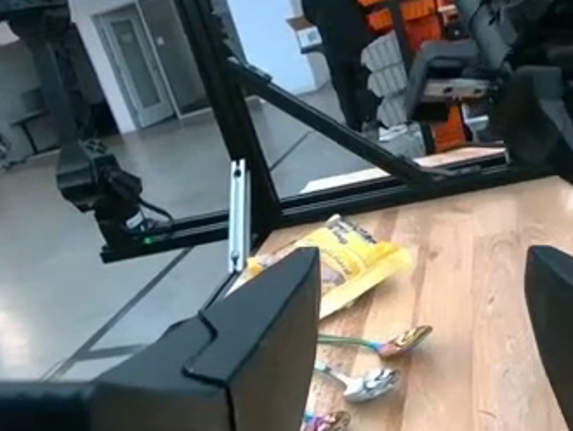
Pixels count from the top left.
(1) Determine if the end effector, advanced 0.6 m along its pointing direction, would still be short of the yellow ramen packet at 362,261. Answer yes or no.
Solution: No
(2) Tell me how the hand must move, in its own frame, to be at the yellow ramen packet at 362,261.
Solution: Left 1.6 cm / down 20.6 cm / forward 36.4 cm
